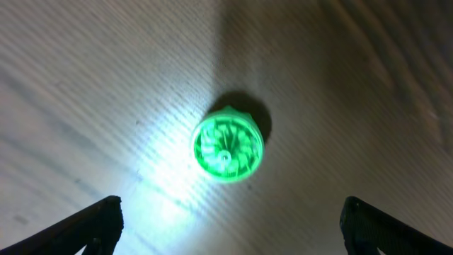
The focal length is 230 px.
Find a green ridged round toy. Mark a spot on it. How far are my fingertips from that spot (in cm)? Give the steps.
Where the fingertips would meet: at (225, 209), depth: about 9.5 cm
Green ridged round toy: at (227, 137), depth: about 15.8 cm
Ahead = object depth - fingertip depth = 15.8 - 9.5 = 6.3 cm
Right of the fingertips: about 0.1 cm
Down from the fingertips: about -2.7 cm
Distance = sqrt(ahead^2 + right^2 + down^2) = sqrt(6.3^2 + 0.1^2 + (-2.7)^2) = 6.9 cm
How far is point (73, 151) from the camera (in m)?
0.20
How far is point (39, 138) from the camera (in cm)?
19.5
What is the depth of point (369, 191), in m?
0.19
